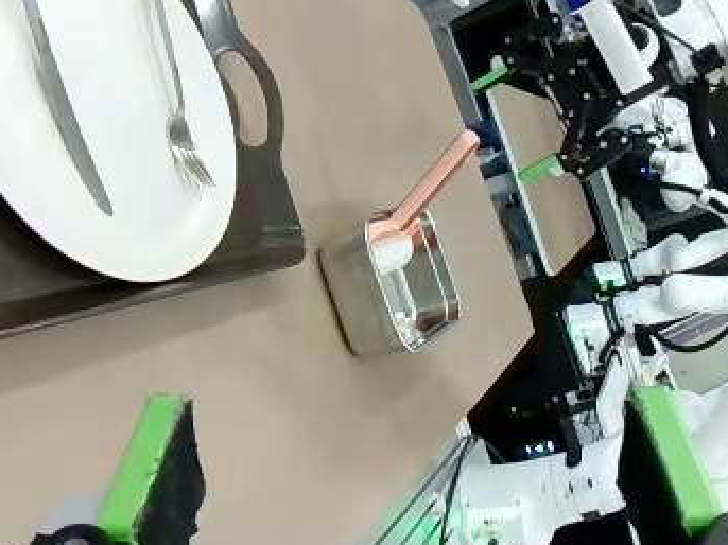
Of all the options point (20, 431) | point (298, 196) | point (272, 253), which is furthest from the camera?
point (298, 196)

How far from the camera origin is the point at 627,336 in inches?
86.02

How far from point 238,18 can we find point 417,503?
678mm

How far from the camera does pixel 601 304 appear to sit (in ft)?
7.222

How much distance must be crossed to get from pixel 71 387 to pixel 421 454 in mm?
422

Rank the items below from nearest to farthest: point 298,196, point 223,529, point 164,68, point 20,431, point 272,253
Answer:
point 20,431 < point 223,529 < point 164,68 < point 272,253 < point 298,196

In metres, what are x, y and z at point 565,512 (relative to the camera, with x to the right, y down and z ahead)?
(0.292, 0.358, 1.078)

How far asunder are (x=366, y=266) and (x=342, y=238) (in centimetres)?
3.6

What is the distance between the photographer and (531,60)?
65.1 cm

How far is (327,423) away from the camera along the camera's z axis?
60.9cm

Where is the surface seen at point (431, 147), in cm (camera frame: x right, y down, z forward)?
(9.4, -17.4, 106.1)

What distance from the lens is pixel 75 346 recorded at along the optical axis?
1.315ft

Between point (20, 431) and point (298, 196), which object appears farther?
point (298, 196)

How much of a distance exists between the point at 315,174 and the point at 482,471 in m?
0.635

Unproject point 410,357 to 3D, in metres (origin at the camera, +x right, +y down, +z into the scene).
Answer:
(0.047, 0.088, 0.788)

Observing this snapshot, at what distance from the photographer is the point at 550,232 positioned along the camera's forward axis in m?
2.213

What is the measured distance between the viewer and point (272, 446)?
535mm

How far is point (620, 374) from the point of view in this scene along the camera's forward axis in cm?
239.1

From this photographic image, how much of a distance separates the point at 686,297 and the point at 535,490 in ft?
3.760

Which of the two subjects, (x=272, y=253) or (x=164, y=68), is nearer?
(x=164, y=68)

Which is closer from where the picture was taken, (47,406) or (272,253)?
(47,406)

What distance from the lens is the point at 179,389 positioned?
0.467 meters

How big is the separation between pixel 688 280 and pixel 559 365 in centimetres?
43.7
